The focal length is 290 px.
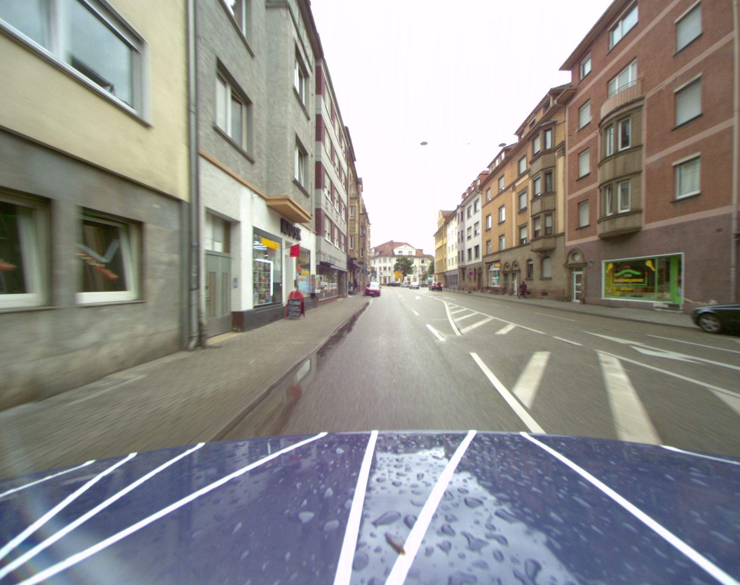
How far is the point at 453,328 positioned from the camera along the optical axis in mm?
10376

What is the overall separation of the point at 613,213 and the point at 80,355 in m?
22.1

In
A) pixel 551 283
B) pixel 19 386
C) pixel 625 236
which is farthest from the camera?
pixel 551 283

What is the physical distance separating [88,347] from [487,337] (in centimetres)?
873

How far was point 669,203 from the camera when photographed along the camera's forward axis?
12697 millimetres

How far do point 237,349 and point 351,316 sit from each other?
7.10 meters

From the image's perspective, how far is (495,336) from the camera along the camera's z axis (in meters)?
8.62

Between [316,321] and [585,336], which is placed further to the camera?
[316,321]

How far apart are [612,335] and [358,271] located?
1181 inches

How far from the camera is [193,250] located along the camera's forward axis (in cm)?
618

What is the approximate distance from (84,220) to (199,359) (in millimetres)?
3146

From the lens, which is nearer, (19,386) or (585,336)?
(19,386)

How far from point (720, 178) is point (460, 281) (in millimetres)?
40249

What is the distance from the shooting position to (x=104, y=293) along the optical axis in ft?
19.5

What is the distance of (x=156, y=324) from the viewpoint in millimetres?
5460

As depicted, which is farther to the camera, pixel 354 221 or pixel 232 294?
pixel 354 221

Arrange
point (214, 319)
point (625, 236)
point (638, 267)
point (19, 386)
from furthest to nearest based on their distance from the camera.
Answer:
point (638, 267)
point (625, 236)
point (214, 319)
point (19, 386)

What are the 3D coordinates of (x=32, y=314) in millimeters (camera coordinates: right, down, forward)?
(-4262, 273, 3757)

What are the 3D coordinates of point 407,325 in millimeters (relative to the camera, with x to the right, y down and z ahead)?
(1510, 1282, 11413)

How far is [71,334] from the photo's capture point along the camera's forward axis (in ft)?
13.3

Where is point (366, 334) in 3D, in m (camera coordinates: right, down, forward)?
(-0.08, 1.35, 9.36)

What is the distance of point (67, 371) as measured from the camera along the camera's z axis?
3985mm

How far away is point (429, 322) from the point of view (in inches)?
478
